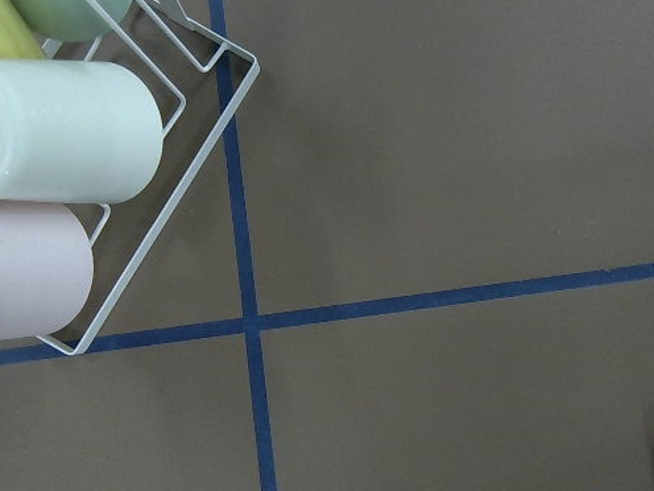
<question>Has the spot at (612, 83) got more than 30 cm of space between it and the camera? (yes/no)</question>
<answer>Yes.</answer>
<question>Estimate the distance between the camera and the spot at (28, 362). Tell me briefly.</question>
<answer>Approximately 40.6 cm.</answer>
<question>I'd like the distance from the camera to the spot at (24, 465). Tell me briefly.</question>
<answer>Somewhere near 39.7 cm.</answer>
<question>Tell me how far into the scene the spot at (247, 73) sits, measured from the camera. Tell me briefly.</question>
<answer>Looks like 41.3 cm.</answer>
